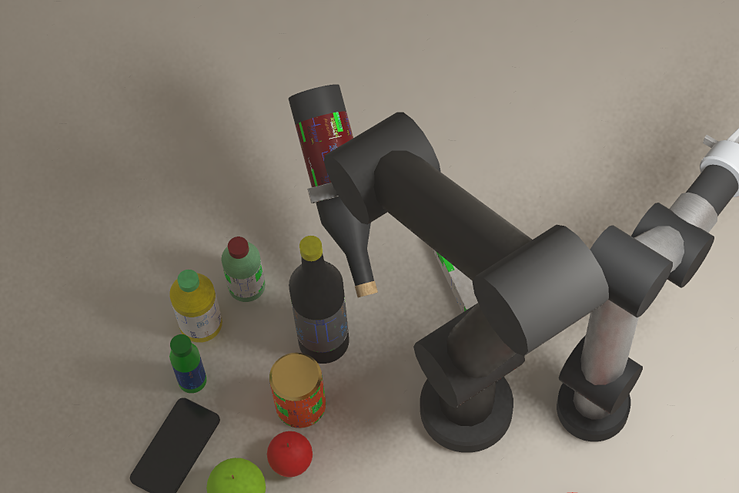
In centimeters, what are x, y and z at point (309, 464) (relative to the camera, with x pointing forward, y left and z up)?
(228.5, 8.6, -30.8)

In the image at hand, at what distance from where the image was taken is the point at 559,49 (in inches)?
104.06

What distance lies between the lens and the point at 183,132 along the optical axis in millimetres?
2592

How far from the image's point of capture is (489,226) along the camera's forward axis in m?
1.834

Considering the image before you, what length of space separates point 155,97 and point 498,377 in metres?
0.816

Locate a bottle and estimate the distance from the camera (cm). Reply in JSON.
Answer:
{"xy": [243, 269], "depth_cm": 236.3}

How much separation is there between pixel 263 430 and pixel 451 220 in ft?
2.015

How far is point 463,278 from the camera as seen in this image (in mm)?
2411

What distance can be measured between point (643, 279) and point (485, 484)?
51.1 centimetres

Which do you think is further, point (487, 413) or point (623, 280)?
point (487, 413)

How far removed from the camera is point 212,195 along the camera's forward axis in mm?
2535

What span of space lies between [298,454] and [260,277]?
290mm

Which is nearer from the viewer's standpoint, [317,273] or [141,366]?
[317,273]

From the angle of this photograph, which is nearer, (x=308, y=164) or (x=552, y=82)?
(x=308, y=164)

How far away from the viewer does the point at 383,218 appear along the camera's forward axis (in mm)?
2506

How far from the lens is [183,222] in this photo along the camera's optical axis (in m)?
2.514

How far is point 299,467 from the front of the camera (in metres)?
2.272

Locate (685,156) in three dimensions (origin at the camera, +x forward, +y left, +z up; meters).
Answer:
(2.540, -0.497, 0.141)
